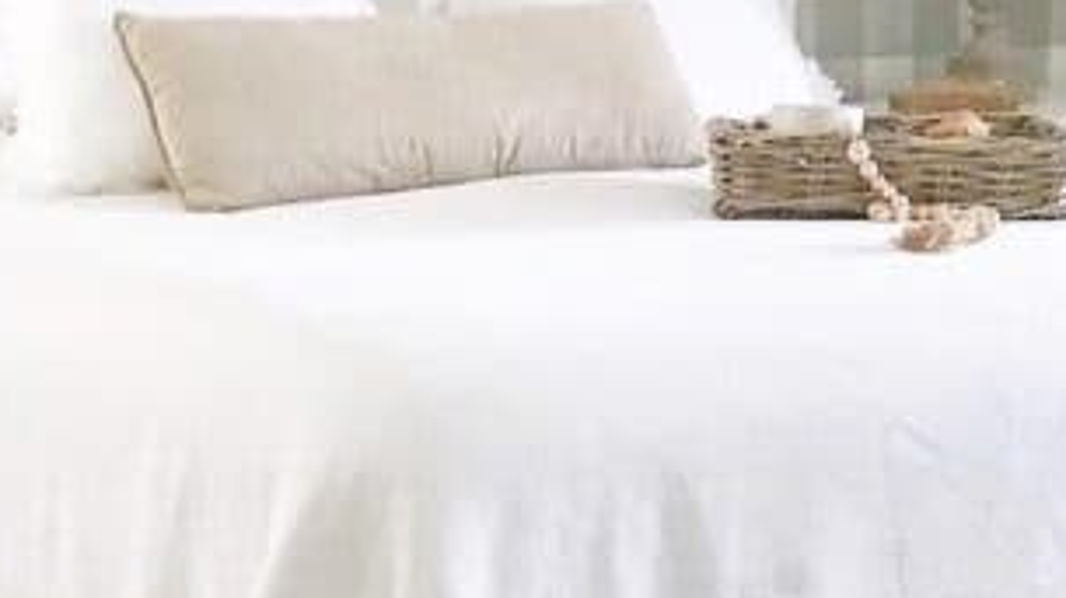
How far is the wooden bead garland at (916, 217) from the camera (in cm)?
272.7
